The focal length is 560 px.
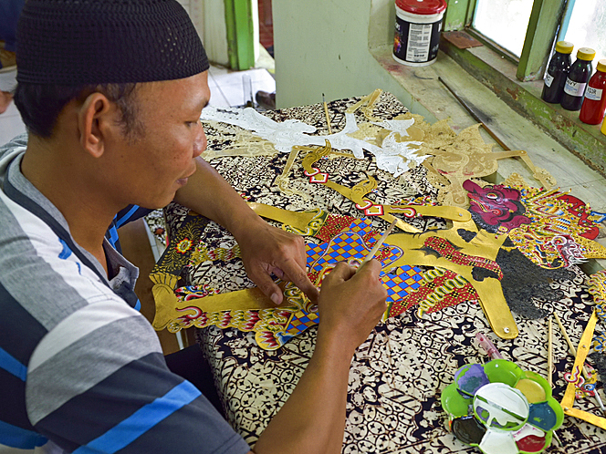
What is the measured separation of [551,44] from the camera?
1.64 m

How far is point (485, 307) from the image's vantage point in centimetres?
104

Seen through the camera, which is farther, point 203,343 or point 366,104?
point 366,104

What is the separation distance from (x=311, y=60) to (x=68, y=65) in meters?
2.05

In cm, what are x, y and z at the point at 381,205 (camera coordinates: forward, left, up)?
(131, -19, 5)

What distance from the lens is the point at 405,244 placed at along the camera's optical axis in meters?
1.19

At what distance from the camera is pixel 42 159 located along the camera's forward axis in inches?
30.7

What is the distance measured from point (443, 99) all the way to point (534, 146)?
35 centimetres

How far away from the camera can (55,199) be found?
795mm

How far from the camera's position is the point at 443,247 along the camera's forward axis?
1.18 m

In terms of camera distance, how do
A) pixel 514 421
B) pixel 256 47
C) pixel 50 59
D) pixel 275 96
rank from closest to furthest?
1. pixel 50 59
2. pixel 514 421
3. pixel 275 96
4. pixel 256 47

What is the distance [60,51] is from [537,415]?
840mm

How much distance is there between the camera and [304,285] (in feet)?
3.42

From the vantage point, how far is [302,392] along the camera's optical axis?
795 mm

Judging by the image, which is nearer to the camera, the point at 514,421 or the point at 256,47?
the point at 514,421

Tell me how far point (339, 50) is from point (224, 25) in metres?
2.06

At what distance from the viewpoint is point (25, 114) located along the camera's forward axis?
2.49 ft

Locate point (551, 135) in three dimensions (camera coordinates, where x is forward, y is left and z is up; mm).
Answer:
(1555, -699, 257)

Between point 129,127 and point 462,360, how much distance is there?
64 centimetres

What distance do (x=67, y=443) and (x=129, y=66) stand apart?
17.5 inches

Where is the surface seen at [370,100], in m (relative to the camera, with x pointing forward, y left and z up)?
(1.77, -0.21, 0.40)

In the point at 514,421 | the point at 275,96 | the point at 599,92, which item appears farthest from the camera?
the point at 275,96

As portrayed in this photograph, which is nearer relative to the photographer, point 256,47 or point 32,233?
point 32,233
